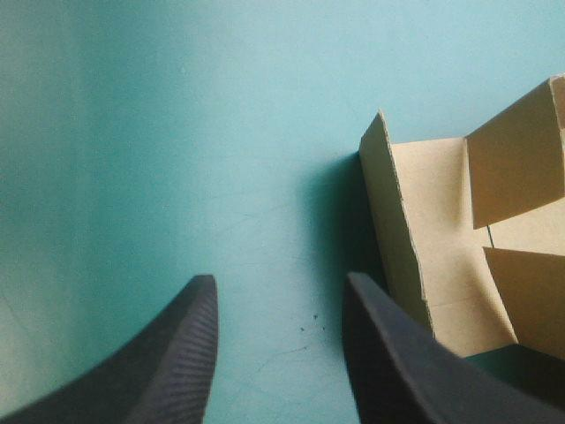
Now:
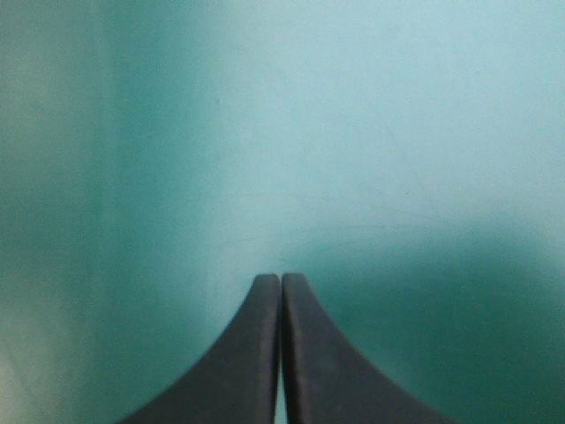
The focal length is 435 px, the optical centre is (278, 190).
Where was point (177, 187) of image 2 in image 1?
[147, 153]
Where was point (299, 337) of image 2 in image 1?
on the gripper
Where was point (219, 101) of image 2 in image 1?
[182, 72]
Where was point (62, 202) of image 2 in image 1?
[43, 170]
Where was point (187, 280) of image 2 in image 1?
[160, 234]
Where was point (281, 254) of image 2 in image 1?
[243, 210]
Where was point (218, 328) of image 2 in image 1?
[189, 274]
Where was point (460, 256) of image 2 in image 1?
hidden
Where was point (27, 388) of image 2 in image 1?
[25, 329]
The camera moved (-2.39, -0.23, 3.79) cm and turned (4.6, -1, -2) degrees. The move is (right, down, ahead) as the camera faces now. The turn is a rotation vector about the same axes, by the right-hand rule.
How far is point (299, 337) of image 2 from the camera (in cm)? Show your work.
Same point in image 1: it moves with the camera, so can't triangulate
Depth by eye ≈ 8.4 cm
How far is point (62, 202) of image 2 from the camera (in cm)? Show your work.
Same point in image 1: (43, 170)
Lens distortion: small
Without the rotation = (43, 170) rotated by (-4.6, 1, 2) degrees = (53, 197)
Shift in x = 53 - 62 = -9 px, too small to triangulate
Depth by eye ≈ 27.8 cm
